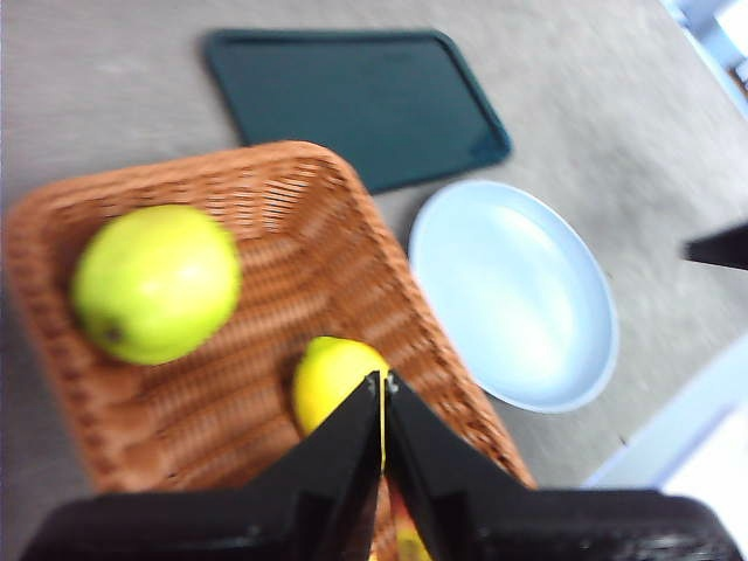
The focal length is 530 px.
Measured at the fingertips, my distance to the brown wicker basket @ (195, 421) is 8 inches.
The side offset from the fingertips to the lemon @ (333, 367) works out to 1 inch to the left.
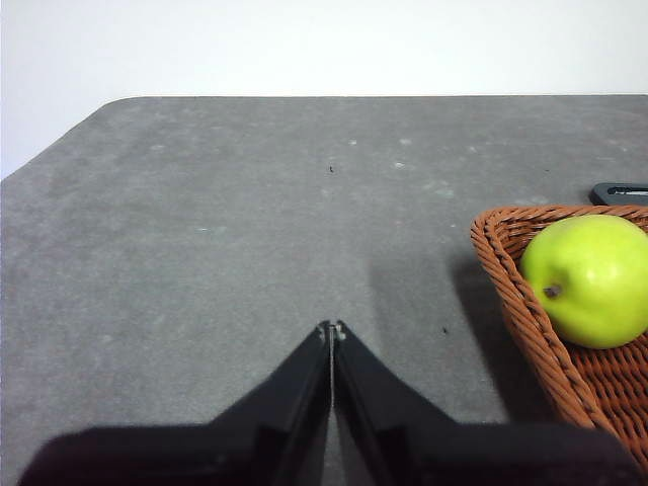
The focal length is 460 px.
Measured at the fingertips, my distance to the green apple @ (583, 265) is 6 inches.
The side offset from the fingertips to the brown wicker basket @ (574, 387) works out to 4 inches to the right.
